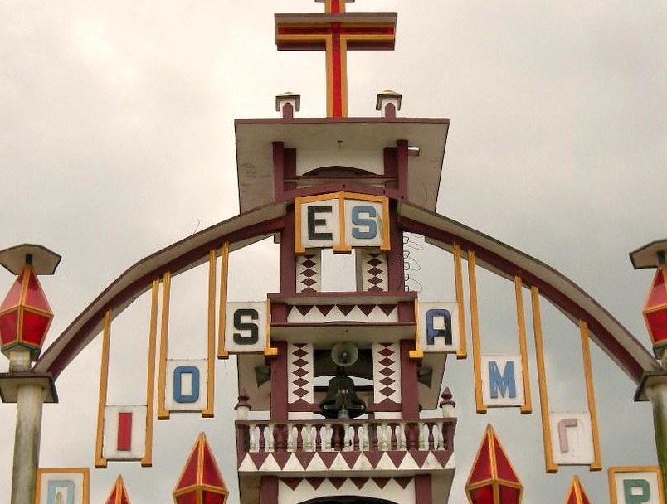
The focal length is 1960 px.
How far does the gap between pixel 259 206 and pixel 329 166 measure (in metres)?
1.44

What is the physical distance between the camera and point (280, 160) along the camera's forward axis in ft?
96.9

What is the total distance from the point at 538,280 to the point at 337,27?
5400mm

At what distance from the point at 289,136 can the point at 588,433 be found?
655cm

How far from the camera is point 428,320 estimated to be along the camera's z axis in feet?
91.4

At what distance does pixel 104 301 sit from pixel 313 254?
10.4 ft

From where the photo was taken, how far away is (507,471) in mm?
25507

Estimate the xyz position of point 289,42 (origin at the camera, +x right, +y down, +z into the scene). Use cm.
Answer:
(-68, -327, 3057)

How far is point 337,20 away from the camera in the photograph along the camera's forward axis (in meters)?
30.5

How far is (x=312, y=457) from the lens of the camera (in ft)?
88.1

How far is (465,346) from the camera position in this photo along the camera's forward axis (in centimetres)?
2742

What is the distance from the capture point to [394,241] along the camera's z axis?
29.0 metres

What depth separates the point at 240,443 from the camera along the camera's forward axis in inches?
1061

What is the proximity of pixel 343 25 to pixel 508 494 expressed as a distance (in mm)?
8718

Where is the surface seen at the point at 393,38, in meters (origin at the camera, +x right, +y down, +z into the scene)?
(0.94, -3.34, 30.55)

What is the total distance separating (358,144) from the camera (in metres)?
29.6

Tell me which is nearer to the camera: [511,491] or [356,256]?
[511,491]

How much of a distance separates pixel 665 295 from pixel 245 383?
252 inches

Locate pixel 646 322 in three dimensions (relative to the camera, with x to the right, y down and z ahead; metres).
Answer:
(4.31, 0.98, 26.94)
